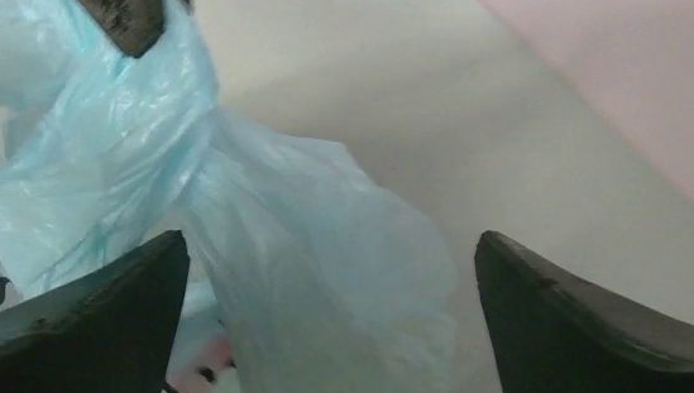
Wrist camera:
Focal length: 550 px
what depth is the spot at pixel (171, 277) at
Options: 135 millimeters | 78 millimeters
135 millimeters
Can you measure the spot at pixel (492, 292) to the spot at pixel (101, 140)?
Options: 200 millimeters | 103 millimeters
103 millimeters
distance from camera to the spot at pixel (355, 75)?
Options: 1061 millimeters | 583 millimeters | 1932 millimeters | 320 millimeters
583 millimeters
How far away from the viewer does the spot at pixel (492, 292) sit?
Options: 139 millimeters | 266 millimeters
139 millimeters
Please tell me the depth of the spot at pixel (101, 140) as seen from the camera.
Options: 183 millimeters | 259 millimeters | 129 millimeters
129 millimeters
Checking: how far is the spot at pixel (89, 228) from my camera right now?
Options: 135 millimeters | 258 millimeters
135 millimeters
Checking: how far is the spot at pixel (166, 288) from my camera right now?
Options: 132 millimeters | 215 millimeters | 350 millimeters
132 millimeters
